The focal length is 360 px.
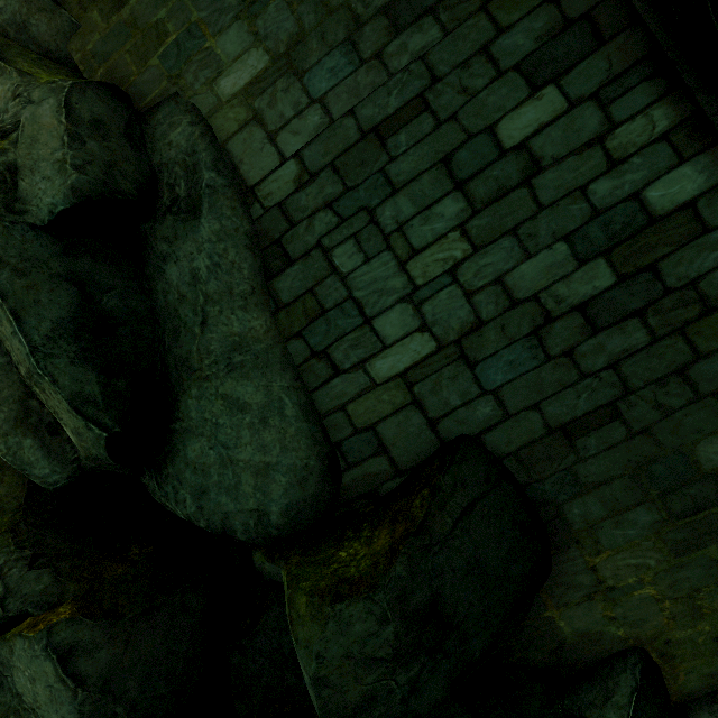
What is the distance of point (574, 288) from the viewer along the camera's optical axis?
15.4ft

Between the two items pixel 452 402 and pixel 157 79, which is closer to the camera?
pixel 452 402

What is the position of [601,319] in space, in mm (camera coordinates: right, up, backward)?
(3156, 517, -4664)

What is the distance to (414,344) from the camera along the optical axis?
5.14 m

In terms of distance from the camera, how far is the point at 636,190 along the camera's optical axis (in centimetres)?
449

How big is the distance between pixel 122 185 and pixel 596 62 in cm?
652

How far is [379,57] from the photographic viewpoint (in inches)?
195

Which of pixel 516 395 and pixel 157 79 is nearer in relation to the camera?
pixel 516 395

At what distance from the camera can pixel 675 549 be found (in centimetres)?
470

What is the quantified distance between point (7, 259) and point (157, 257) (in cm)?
173

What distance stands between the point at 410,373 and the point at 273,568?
340cm

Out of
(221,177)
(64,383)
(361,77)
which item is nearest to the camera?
(64,383)

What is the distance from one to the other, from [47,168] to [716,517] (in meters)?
9.99

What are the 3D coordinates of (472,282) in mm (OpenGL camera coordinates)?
(1564, 1055, -4930)

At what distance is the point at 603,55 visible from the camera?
14.6 feet

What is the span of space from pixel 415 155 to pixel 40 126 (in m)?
5.20

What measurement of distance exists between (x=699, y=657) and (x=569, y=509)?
8.15 feet

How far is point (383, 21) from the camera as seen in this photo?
4.91 metres

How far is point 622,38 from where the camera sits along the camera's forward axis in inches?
173

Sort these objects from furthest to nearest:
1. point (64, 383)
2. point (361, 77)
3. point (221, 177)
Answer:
point (221, 177) > point (361, 77) > point (64, 383)

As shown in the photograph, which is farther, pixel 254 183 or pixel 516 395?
pixel 254 183

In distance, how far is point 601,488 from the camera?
4812 mm

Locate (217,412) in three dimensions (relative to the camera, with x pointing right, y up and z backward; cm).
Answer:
(-215, -81, -544)
